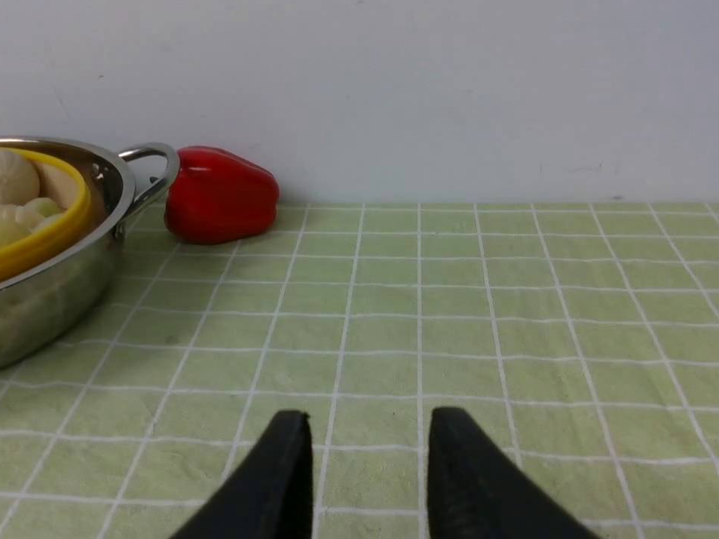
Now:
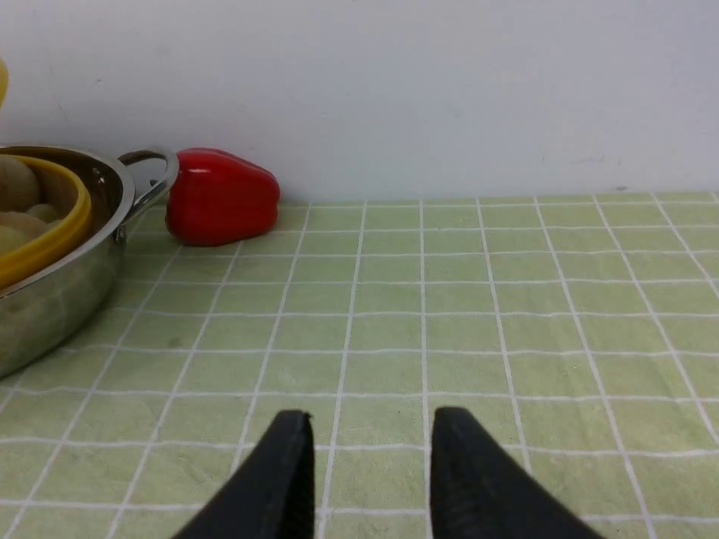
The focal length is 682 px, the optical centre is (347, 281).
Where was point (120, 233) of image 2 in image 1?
[120, 229]
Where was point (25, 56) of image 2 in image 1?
[27, 49]
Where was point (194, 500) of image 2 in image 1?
[189, 496]
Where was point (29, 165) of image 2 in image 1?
[29, 159]
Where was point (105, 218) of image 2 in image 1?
[105, 213]
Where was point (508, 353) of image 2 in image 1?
[503, 358]
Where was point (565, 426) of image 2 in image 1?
[558, 431]
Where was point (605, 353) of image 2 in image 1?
[599, 360]
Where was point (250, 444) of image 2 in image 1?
[246, 442]
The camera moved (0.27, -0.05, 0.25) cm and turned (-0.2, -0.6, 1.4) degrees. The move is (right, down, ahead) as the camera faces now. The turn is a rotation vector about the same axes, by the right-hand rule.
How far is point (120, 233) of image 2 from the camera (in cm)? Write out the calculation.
In image 1: (120, 229)
Lens distortion: small
With the camera's turn undone = (120, 229) rotated by (0.2, 0.6, -1.4) degrees = (127, 232)
Parallax in x = 127 - 120 = 7 px, too small to triangulate
Estimated depth: about 45.0 cm
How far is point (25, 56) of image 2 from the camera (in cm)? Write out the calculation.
In image 1: (27, 49)
Lens distortion: small
With the camera's turn undone = (27, 49) rotated by (0.2, 0.6, -1.4) degrees = (30, 55)
Parallax in x = 30 - 25 = 5 px, too small to triangulate
Estimated depth: about 54.5 cm
